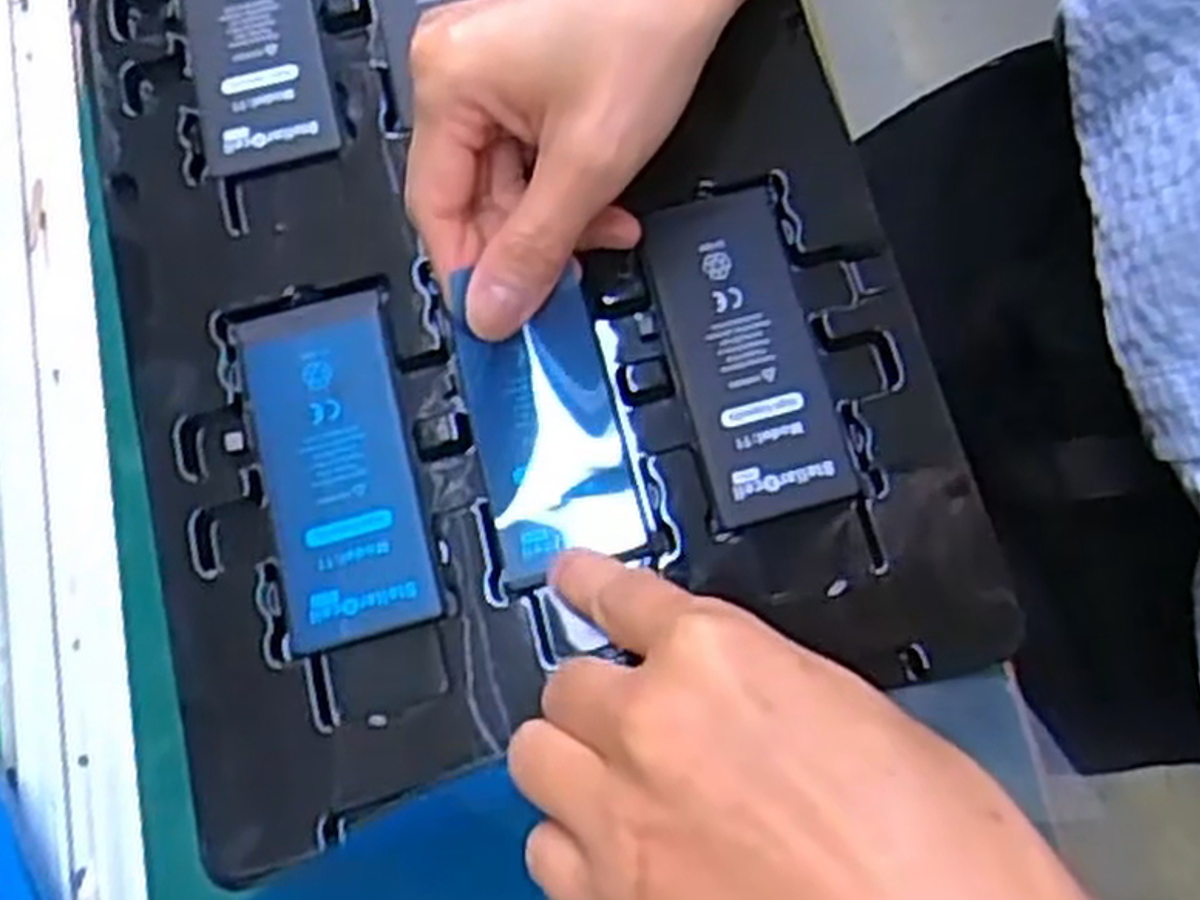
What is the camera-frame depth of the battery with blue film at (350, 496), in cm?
35.8
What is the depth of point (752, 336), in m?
0.366
